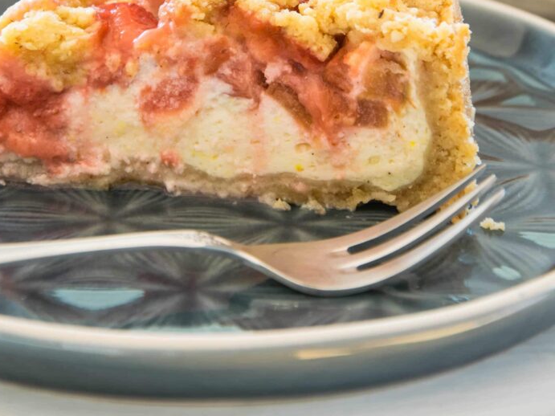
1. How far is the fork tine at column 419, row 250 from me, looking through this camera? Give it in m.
0.403
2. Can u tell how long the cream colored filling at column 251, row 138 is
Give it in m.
0.074
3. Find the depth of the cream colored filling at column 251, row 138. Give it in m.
0.438
